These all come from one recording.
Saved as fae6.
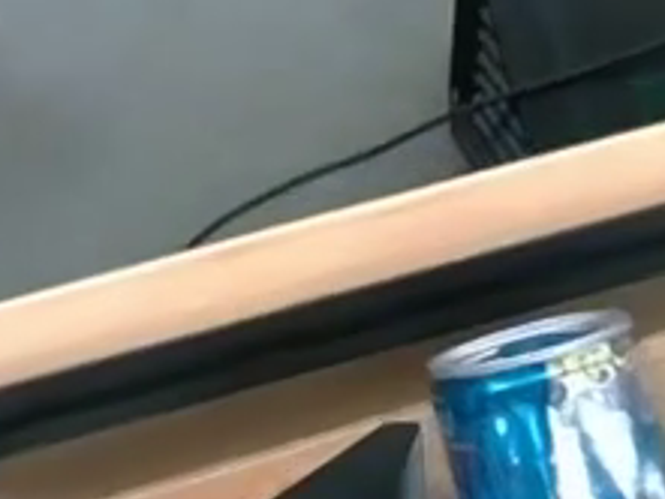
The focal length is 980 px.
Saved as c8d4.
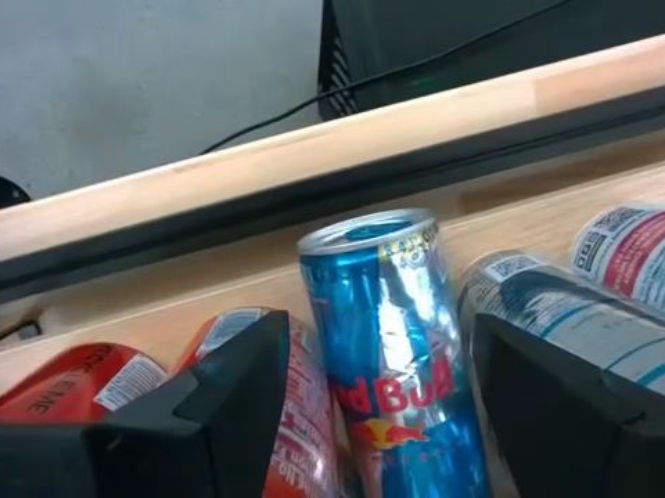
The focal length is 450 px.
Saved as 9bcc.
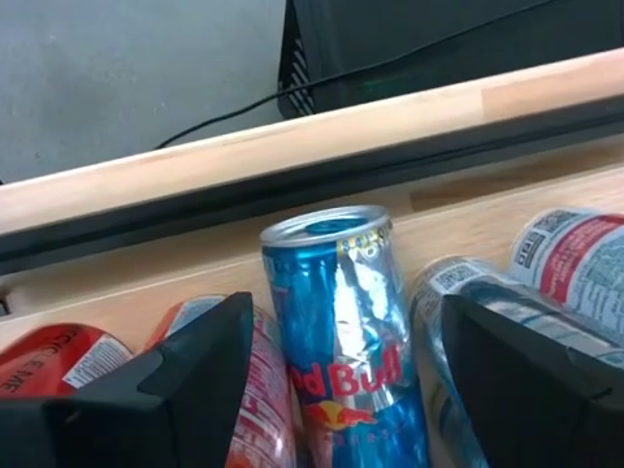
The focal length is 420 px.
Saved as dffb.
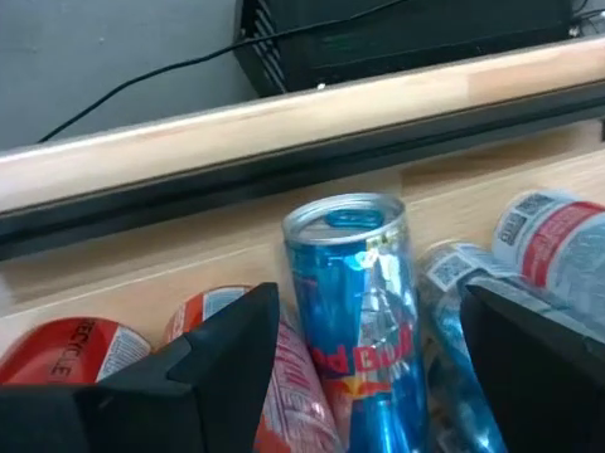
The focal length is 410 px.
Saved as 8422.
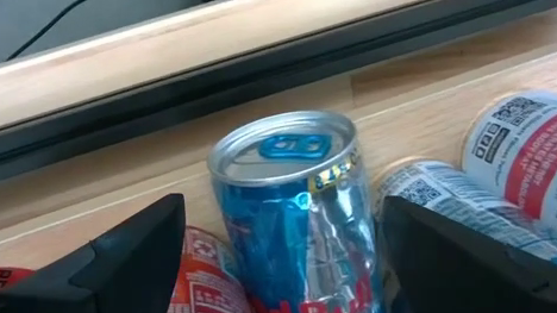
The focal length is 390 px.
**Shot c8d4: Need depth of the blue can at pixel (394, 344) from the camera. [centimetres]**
about 15.0 cm

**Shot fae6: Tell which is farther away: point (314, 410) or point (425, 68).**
point (425, 68)

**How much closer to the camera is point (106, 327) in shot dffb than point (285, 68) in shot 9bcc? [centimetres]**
41.0 cm

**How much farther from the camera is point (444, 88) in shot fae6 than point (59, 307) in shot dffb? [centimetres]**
92.5 cm

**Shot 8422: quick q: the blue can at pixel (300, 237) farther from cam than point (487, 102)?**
no

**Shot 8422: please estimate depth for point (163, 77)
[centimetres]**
about 17.3 cm

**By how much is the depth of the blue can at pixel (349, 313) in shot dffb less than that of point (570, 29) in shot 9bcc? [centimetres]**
40.2 cm

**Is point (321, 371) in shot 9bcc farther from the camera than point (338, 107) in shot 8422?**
no

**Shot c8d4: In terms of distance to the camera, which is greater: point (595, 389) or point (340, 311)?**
point (340, 311)

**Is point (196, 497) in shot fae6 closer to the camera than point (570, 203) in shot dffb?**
no

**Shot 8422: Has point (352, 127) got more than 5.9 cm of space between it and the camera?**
yes

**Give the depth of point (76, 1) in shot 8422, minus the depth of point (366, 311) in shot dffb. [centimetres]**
65.8 cm

